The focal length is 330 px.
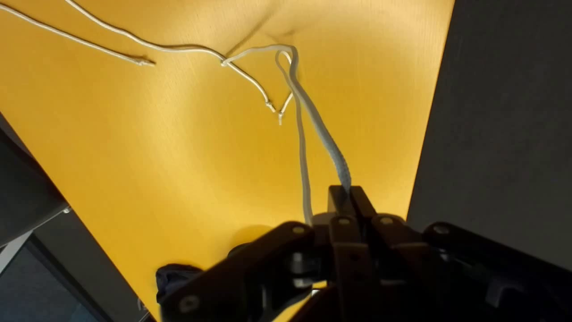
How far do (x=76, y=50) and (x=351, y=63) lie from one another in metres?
0.520

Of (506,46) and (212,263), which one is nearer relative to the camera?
(212,263)

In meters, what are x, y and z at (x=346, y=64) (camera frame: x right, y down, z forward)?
(0.110, -0.185, 0.618)

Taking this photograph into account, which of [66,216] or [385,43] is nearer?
[385,43]

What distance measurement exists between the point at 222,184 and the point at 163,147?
0.161 metres

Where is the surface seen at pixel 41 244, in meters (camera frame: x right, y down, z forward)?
(-1.914, 0.634, 2.553)

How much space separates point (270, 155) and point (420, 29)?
15.20 inches

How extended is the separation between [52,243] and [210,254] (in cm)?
225.7

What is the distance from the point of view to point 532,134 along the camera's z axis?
1.411 metres

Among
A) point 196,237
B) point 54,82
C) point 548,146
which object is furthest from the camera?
point 548,146

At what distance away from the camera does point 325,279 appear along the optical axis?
0.122m

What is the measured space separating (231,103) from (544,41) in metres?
1.192

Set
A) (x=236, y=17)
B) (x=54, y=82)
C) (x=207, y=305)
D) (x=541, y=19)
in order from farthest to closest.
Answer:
1. (x=541, y=19)
2. (x=54, y=82)
3. (x=236, y=17)
4. (x=207, y=305)

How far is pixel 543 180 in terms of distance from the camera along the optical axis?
1560 mm

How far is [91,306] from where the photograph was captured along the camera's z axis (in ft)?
10.061

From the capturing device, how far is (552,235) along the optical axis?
5.915ft

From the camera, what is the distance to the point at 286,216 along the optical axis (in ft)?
2.794

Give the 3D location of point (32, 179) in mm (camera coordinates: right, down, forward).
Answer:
(-667, 42, 857)

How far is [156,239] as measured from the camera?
37.62 inches

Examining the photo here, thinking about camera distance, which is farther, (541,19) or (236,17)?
(541,19)

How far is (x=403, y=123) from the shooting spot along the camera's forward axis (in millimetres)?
691

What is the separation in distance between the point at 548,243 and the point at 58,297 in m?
3.698

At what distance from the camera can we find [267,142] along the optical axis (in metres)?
0.721
